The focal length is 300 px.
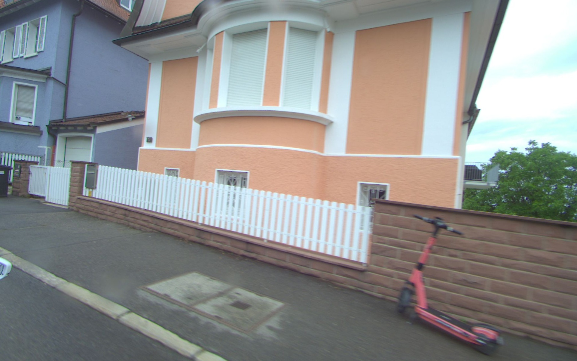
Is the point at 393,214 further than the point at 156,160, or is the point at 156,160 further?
the point at 156,160

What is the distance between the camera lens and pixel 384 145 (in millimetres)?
6224

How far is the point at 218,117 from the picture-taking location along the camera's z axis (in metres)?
7.04

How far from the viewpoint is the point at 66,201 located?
27.0 feet

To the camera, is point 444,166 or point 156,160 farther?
point 156,160

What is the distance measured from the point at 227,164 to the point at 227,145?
42 centimetres

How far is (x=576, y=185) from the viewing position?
20.3 metres

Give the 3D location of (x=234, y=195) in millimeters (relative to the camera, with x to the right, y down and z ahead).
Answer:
(-1041, 125, 5563)

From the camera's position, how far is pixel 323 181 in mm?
6747

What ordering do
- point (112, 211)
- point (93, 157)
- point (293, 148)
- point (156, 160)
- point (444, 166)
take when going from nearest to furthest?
1. point (444, 166)
2. point (293, 148)
3. point (112, 211)
4. point (156, 160)
5. point (93, 157)

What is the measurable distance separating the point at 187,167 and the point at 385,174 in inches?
218

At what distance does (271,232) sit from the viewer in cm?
626

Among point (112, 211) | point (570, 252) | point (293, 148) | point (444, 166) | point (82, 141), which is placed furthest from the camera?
point (82, 141)

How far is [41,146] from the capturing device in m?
12.6

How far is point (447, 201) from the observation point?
5.60m

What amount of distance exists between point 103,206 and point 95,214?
42cm

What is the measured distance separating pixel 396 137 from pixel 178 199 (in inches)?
185

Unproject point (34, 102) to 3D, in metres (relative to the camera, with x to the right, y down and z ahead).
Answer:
(-10.87, -3.53, 12.63)

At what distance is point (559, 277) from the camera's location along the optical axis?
3.33 metres

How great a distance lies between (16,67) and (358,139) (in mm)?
16907

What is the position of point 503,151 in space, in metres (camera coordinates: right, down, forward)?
(18.09, -3.00, 25.14)

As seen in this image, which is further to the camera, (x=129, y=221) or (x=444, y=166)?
(x=129, y=221)

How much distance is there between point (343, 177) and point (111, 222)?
5.50m
